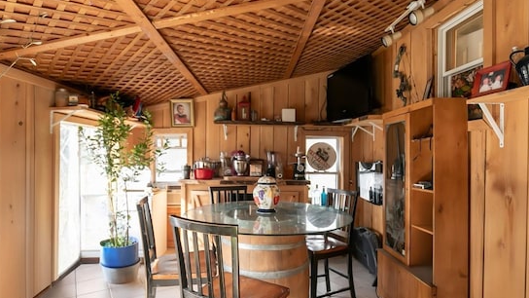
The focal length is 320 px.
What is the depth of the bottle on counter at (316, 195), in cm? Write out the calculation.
Endpoints: (317, 184), (315, 204)
True size: about 29.6 cm
Apparent size = sqrt((317 - 315)^2 + (204 - 184)^2) = 20 px
Distance = focal length * true size / apparent size = 320 * 29.6 / 20 = 473.6 cm
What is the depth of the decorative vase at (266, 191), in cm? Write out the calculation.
Endpoints: (266, 175), (266, 212)
True size: about 29.1 cm
Apparent size = 212 - 175 = 37 px
Distance = focal length * true size / apparent size = 320 * 29.1 / 37 = 251.7 cm
